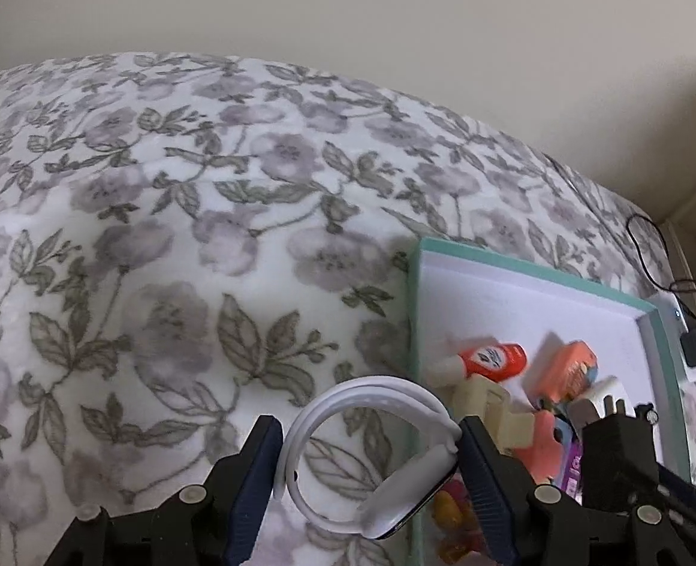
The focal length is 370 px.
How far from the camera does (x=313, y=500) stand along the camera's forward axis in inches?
6.97

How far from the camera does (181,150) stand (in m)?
0.30

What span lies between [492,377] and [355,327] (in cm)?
9.6

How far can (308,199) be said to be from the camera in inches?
11.13

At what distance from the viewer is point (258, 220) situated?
0.27 meters

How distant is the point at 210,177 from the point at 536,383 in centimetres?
30.5

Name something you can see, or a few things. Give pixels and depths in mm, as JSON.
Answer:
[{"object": "teal-rimmed white tray", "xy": [416, 338], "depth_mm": 211}, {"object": "white smartwatch", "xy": [410, 488], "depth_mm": 94}, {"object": "floral cover", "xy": [158, 278], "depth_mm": 230}]

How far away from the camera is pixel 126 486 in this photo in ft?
0.51

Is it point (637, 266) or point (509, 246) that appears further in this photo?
point (637, 266)

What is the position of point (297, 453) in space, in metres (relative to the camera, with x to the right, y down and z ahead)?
(-0.016, 0.053, 0.105)

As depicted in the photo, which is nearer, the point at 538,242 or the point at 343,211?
the point at 343,211

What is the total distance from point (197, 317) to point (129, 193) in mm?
137

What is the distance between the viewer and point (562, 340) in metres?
0.27

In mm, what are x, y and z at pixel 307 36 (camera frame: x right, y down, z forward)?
(-56, -323, 401)

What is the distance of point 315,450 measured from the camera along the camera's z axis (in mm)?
194

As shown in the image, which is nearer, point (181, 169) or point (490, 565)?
point (490, 565)

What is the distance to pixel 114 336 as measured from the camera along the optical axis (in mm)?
202

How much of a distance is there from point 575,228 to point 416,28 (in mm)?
311
